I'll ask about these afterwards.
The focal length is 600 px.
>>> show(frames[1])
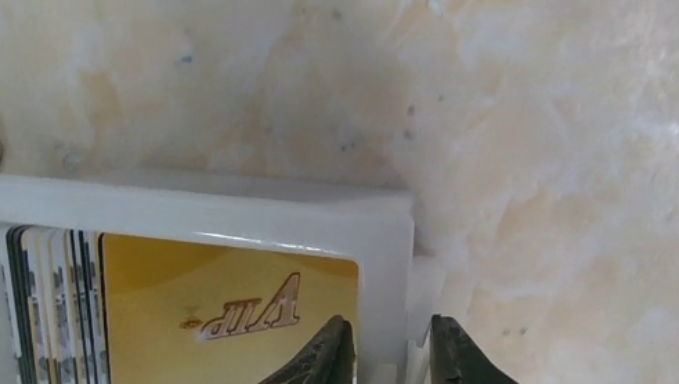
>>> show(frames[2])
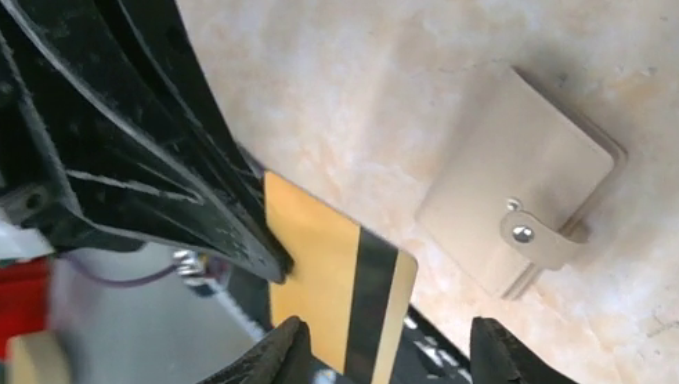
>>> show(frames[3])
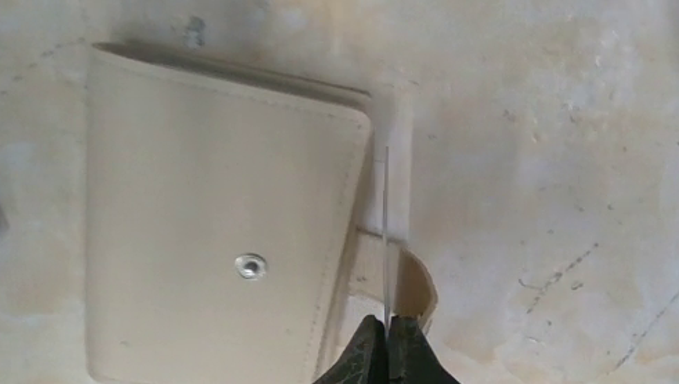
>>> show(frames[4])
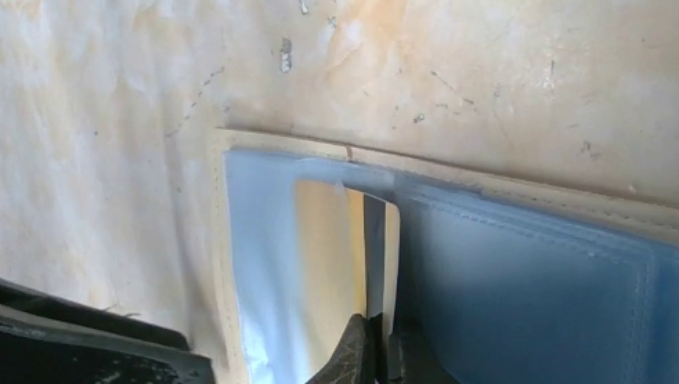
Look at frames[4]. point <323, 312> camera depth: 7 inches.
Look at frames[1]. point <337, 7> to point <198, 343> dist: 4 inches.
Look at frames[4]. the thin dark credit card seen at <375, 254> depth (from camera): 6 inches.
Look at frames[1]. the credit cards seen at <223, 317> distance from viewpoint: 7 inches.
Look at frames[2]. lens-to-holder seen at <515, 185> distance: 12 inches.
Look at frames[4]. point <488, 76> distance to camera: 5 inches.
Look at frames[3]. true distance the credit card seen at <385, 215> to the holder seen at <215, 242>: 2 inches.
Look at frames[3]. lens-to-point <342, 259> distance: 7 inches.
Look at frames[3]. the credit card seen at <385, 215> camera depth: 7 inches.
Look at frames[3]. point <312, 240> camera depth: 7 inches.
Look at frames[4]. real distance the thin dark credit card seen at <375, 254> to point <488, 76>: 2 inches.
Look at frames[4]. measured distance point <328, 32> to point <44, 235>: 11 inches.
